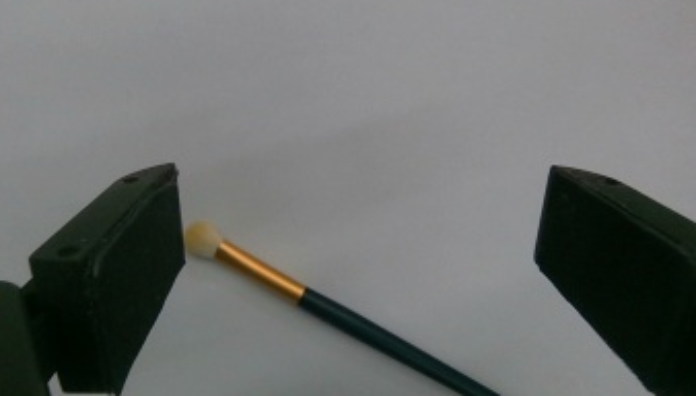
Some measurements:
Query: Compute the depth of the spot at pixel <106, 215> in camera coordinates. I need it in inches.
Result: 3.0 in
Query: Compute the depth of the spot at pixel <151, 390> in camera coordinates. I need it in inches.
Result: 5.8 in
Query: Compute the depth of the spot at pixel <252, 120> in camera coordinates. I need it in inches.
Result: 7.4 in
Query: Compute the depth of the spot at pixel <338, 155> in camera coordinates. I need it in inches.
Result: 7.4 in
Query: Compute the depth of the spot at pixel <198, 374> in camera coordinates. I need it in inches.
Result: 6.0 in
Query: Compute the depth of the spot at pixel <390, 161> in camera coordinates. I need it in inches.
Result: 7.6 in
